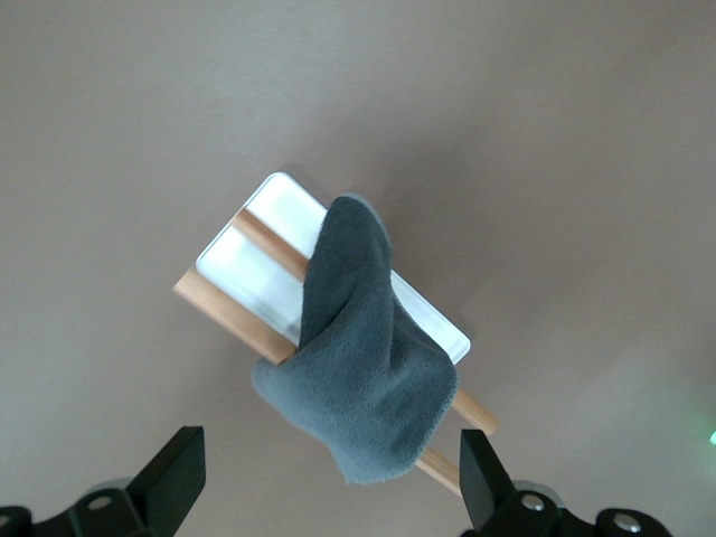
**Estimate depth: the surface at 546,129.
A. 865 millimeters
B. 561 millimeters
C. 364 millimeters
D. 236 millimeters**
C

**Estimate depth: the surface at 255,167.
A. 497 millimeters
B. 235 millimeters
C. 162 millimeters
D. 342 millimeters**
D

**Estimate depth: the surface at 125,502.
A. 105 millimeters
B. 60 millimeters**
A

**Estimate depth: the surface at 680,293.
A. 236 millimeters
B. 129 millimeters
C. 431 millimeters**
C

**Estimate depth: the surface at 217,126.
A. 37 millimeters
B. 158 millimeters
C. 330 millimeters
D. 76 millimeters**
C

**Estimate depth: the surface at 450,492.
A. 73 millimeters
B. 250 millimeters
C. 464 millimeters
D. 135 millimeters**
C

